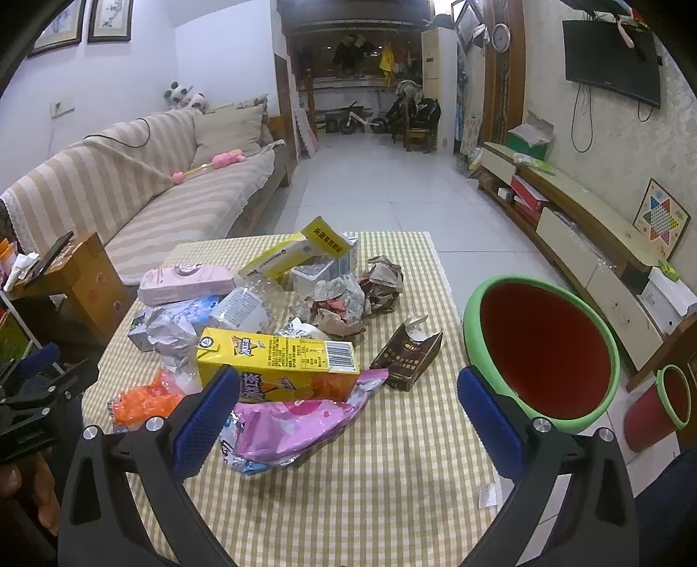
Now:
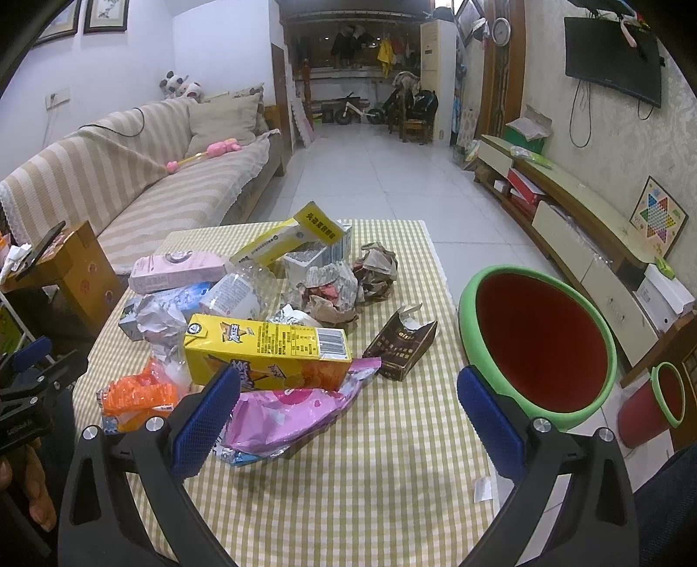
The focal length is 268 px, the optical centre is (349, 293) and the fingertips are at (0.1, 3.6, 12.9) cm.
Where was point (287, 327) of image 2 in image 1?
[296, 340]
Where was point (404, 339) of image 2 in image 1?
[410, 350]
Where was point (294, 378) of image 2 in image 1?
[304, 389]
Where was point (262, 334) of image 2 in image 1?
[272, 348]
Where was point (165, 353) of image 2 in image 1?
[175, 364]
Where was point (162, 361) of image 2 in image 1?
[172, 372]
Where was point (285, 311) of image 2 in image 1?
[294, 324]
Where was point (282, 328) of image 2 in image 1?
[292, 342]
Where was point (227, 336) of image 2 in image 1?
[238, 350]
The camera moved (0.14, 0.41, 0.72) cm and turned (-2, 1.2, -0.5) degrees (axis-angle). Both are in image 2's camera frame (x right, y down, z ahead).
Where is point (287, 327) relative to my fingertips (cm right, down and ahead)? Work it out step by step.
Match in image 1: (296, 340)
Lens distortion: small
Without the rotation = (296, 340) rotated by (2, -1.2, 0.5) degrees = (290, 330)
Disparity in x = 290 - 287 = 3 px, too small to triangulate
Depth by eye ~ 20.8 cm
Right of the camera ~ -5.0 cm
Down from the camera ~ 2.7 cm
Offset = (right, down, depth) - fingertips = (-5.0, 2.7, 20.8) - (0.1, 3.6, 12.9) = (-5.1, -0.9, 7.9) cm
Between the fingers? no
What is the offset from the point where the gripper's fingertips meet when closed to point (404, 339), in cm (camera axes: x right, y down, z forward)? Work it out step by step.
Match in image 1: (410, 350)
Lens distortion: small
Without the rotation = (410, 350) rotated by (2, -1.2, 0.5) degrees = (403, 341)
Disparity in y = 341 - 339 = 2 px, too small to triangulate
Depth by eye ~ 27.9 cm
Right of the camera = (x - centre x) * depth / focal length = (404 - 349) * 27.9 / 268 = 5.7 cm
Down from the camera = (y - centre y) * depth / focal length = (339 - 293) * 27.9 / 268 = 4.8 cm
Offset = (right, down, depth) - fingertips = (5.7, 4.8, 27.9) - (0.1, 3.6, 12.9) = (5.6, 1.2, 15.0) cm
Between the fingers? no
